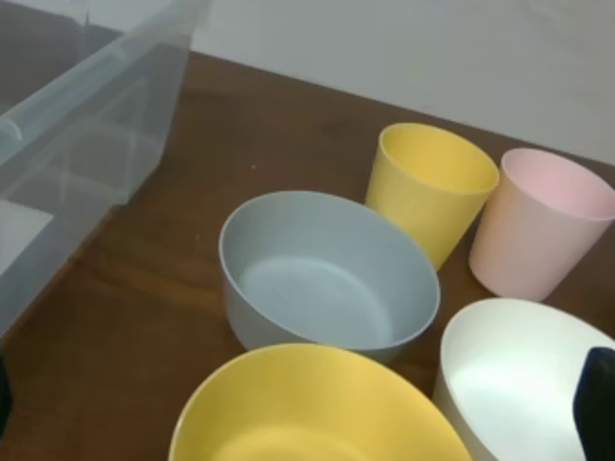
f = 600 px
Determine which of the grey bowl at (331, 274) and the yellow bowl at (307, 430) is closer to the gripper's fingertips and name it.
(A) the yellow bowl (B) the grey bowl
(A) the yellow bowl
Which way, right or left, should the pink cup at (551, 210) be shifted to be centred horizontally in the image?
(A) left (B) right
(A) left
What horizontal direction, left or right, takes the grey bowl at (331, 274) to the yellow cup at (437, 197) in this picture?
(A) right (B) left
(A) right
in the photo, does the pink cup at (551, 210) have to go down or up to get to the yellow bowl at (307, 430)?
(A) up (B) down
(B) down
